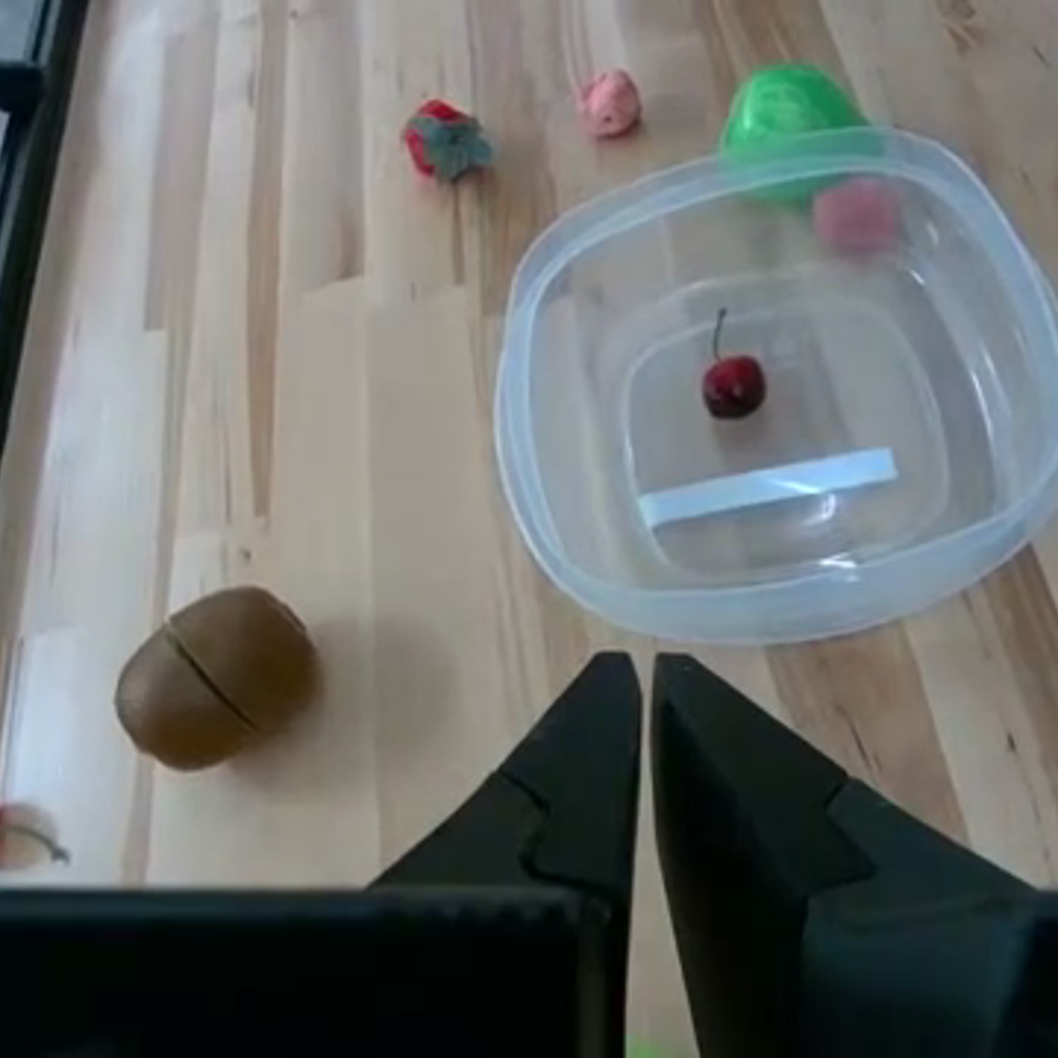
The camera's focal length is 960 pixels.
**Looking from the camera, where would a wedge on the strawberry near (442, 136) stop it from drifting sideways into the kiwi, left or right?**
left

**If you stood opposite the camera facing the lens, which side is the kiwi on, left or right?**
right

